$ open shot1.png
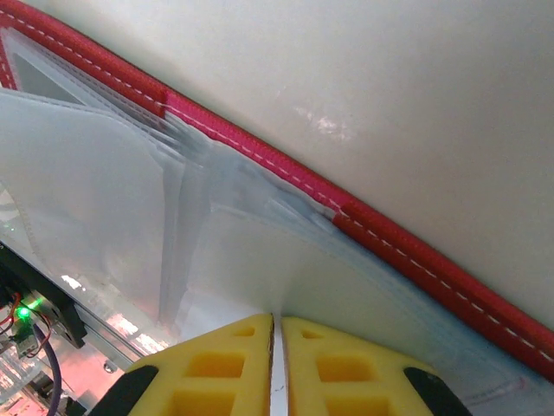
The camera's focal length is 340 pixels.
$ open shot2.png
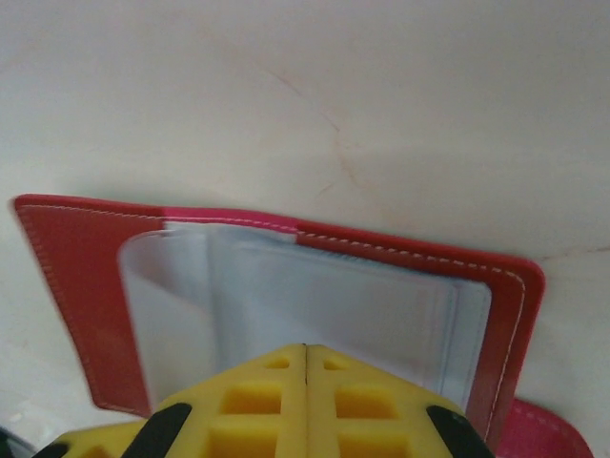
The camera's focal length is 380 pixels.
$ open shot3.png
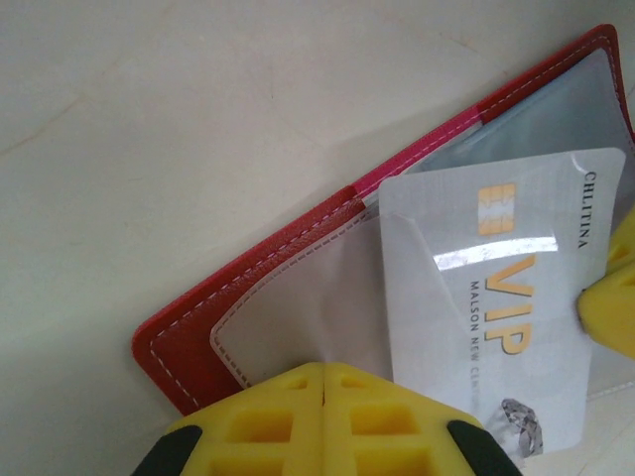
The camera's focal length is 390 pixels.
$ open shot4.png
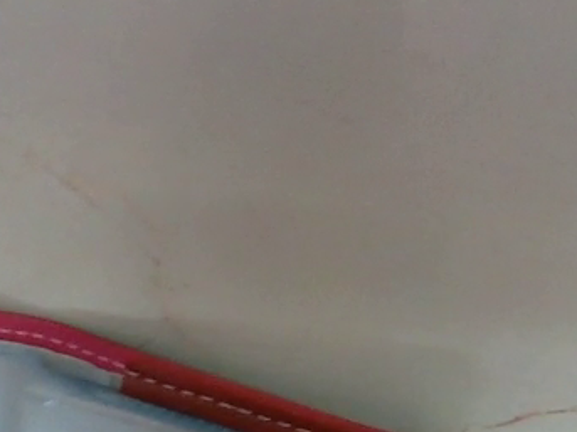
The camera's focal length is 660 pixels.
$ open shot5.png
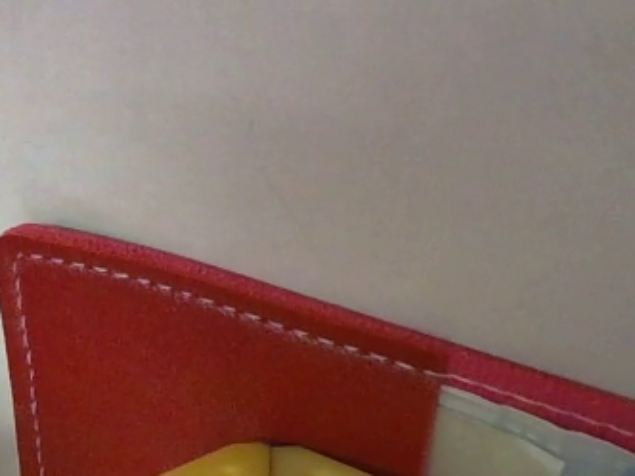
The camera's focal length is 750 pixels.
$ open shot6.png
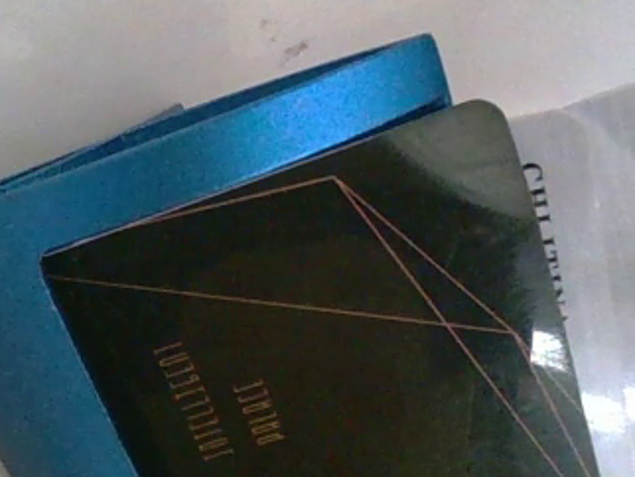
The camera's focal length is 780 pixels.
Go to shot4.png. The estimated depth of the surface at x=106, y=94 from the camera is nine centimetres.
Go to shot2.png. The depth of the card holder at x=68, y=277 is fifteen centimetres.
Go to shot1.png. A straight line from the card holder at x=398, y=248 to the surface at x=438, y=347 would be two centimetres long.
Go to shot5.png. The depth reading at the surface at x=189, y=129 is eight centimetres.
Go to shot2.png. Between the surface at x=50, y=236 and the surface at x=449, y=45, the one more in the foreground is the surface at x=449, y=45.
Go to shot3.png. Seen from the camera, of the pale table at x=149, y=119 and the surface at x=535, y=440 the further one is the surface at x=535, y=440.
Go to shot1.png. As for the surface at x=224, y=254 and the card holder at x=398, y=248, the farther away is the surface at x=224, y=254.
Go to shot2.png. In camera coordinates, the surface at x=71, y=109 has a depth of twelve centimetres.
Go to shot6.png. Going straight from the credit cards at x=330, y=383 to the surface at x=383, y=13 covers eight centimetres.
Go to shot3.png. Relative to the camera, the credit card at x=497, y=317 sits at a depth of nine centimetres.
